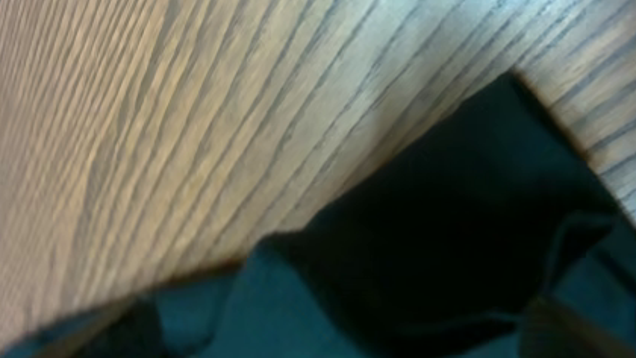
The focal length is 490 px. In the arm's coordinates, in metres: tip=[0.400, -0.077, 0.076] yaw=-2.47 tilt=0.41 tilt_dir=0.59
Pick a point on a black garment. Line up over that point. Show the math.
Black garment: pixel (497, 187)
Going straight down, the gripper lands at: (436, 161)
Error right in the picture: about 0.020 m
Error up in the picture: about -0.006 m
Picture right, in the arm's axes = (cos(yaw), sin(yaw)) = (cos(-2.47), sin(-2.47)) = (-0.783, -0.622)
Picture up, in the arm's axes = (-sin(yaw), cos(yaw)) = (0.622, -0.783)
Move = error right * picture right + error up * picture up = 0.020 * (-0.783, -0.622) + (-0.006) * (0.622, -0.783) = (-0.019, -0.008) m
Goal = tip + move = (0.400, -0.077) + (-0.019, -0.008) = (0.381, -0.085) m
Length of the move = sqrt((-0.019)^2 + (-0.008)^2) = 0.021 m
Lined up before the move (within 0.02 m)? 0.021 >= 0.02, so no
